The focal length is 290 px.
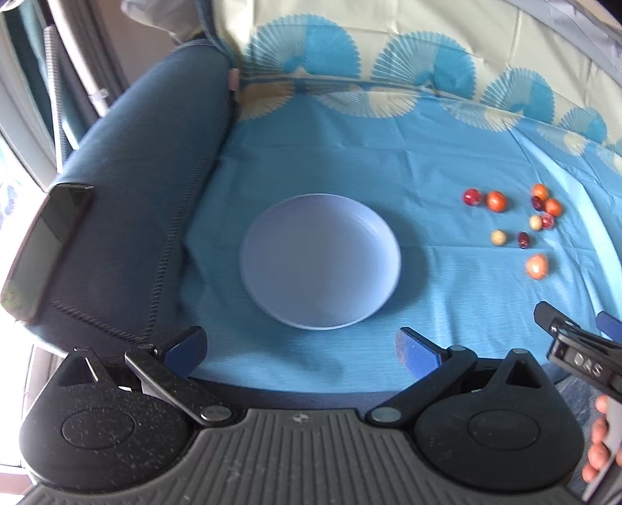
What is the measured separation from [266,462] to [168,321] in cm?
31.0

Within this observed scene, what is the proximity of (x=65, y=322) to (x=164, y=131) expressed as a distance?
0.29m

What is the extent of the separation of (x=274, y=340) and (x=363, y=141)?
391mm

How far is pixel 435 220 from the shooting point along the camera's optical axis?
409 mm

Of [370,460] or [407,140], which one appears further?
[407,140]

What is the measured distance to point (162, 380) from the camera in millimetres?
72

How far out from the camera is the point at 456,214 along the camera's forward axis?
1.356 feet

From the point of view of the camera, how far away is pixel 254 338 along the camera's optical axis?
12.66 inches

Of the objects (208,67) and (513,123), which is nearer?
(208,67)

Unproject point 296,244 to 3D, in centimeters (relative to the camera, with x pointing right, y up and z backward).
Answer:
(-0.9, 2.1, -38.6)

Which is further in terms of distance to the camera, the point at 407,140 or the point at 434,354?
the point at 407,140

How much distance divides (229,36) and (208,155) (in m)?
0.32

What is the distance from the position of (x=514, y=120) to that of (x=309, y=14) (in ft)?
1.84

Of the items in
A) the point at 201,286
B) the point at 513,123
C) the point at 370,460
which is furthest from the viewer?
the point at 513,123

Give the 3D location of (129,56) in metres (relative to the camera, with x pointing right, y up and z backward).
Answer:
(-0.579, 0.678, -0.655)

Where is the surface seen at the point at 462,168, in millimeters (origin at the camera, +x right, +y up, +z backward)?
(298, 172, -464)

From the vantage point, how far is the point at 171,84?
39.8cm

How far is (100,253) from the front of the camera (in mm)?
243

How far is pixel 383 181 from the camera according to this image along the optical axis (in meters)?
0.45

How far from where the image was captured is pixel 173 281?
34.4 centimetres

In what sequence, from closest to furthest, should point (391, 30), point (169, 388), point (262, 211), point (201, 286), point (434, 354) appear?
point (169, 388) → point (434, 354) → point (201, 286) → point (262, 211) → point (391, 30)

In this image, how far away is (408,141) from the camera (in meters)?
0.50

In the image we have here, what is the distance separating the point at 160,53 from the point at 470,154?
0.93 meters
